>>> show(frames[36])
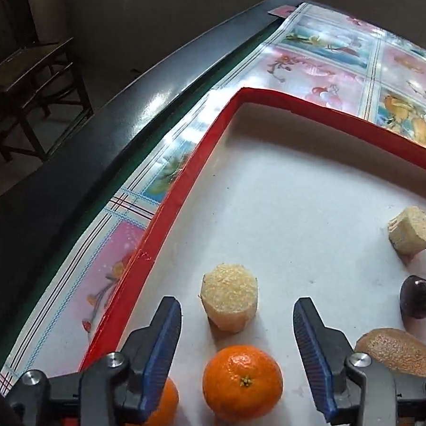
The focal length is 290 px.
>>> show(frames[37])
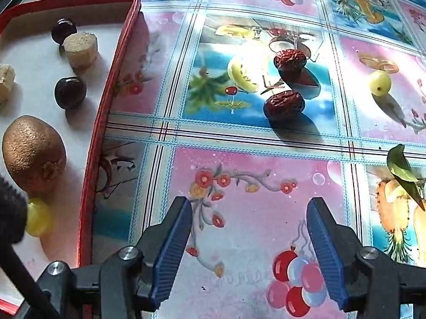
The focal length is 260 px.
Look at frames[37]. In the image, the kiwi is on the left.
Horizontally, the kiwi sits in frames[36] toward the right.
